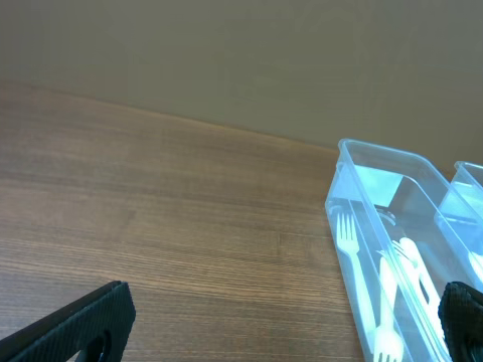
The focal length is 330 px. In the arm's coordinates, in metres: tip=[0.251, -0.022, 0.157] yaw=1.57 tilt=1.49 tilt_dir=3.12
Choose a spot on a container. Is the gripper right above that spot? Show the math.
Container: at (408, 225)
Going straight down, the gripper lands: below the picture
Gap right in the picture: about 0.230 m
Gap up in the picture: about 0.316 m
Picture right, in the arm's axes = (cos(yaw), sin(yaw)) = (cos(1.57), sin(1.57)) = (0.001, 1.000)
Picture up, in the arm's axes = (-sin(yaw), cos(yaw)) = (-1.000, 0.001)
Move = gap right * picture right + gap up * picture up = 0.230 * (0.001, 1.000) + 0.316 * (-1.000, 0.001) = (-0.316, 0.230) m
Goal = tip + move = (0.251, -0.022) + (-0.316, 0.230) = (-0.065, 0.208) m
Distance to move = sqrt((-0.316)^2 + 0.230^2) = 0.391 m
Lined up (within 0.02 m)? 0.391 >= 0.02, so no
